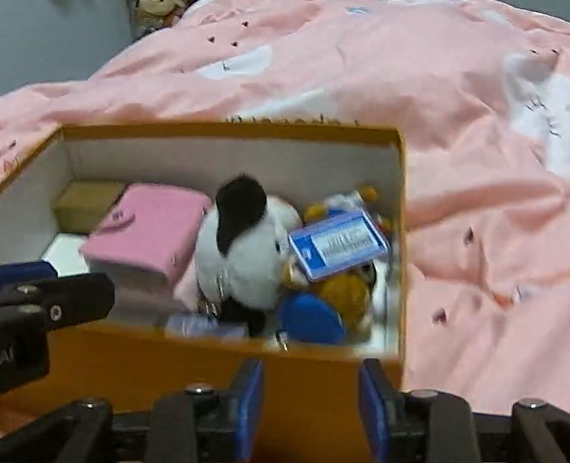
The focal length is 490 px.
Camera-wise, the spot at pixel (368, 346) or the spot at pixel (92, 343), which is closer?
Answer:
the spot at pixel (92, 343)
Camera-wise, the spot at pixel (18, 44) or the spot at pixel (463, 277), which is closer?
Answer:
the spot at pixel (463, 277)
Camera-wise, the spot at pixel (140, 53) or the spot at pixel (87, 243), which is closer?
Answer:
the spot at pixel (87, 243)
What depth would a depth sensor at the camera report for the spot at pixel (111, 448)?
Answer:
82 millimetres
Distance from the spot at pixel (87, 243) to the spot at pixel (368, 346)?
Answer:
213 millimetres
